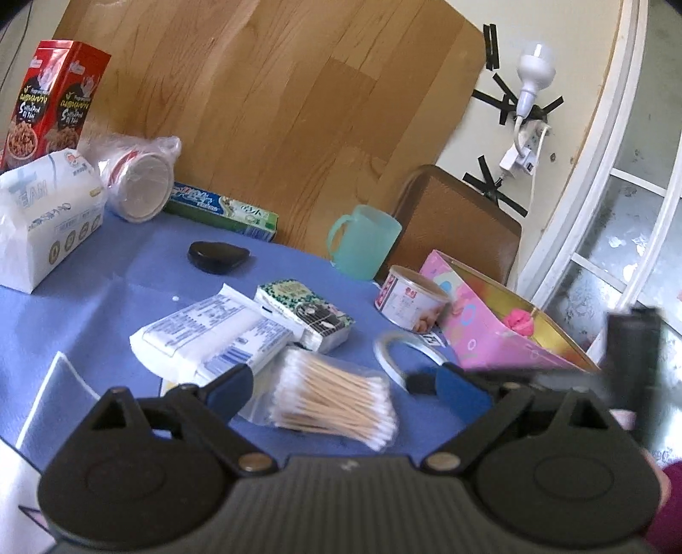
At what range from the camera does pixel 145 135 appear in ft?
1.190

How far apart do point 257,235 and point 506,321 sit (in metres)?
0.440

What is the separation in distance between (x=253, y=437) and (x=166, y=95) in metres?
0.467

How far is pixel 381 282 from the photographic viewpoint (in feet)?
1.651

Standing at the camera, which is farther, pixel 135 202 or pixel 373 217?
pixel 373 217

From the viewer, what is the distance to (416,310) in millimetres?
350

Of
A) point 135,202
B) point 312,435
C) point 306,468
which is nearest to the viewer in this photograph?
point 306,468

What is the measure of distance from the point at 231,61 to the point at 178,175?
0.193 m

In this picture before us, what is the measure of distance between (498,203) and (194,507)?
2.322ft

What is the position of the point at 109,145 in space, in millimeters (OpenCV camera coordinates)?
(-288, -168, 267)

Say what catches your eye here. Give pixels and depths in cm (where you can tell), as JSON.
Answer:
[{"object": "large white tissue pack", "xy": [46, 222]}, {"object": "red snack box", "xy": [51, 102]}, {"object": "black case", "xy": [219, 255], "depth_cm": 28.4}, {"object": "toothpaste box", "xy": [222, 209], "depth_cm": 39.4}, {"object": "green pocket tissue pack", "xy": [307, 315], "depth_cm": 23.6}]

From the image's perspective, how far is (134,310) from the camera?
174 mm

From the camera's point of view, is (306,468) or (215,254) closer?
(306,468)

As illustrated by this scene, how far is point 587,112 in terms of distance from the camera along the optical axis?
569 millimetres

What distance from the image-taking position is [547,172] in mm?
627

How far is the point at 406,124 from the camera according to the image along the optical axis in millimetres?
477

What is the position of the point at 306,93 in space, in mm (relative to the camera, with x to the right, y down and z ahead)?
(-64, -291, 411)

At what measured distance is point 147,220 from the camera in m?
0.300
